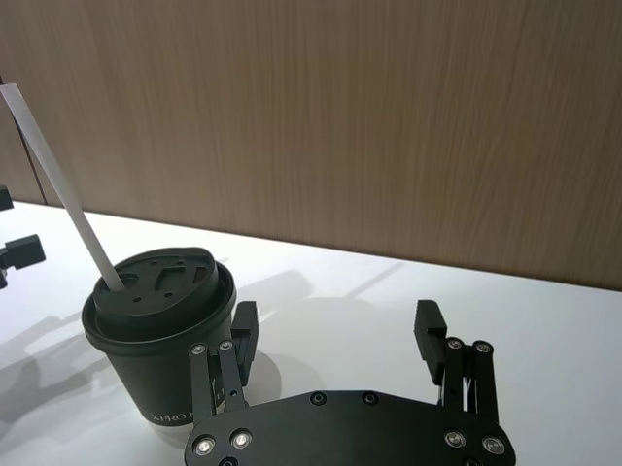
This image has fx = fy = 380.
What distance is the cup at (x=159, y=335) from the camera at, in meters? roughly 0.204 meters
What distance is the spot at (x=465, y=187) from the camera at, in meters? roughly 0.389 meters
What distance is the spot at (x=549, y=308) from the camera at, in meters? roughly 0.364 meters
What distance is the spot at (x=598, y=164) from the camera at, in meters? roughly 0.341 meters
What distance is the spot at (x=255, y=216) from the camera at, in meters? roughly 0.489 meters
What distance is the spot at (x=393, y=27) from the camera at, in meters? roughly 0.343 meters
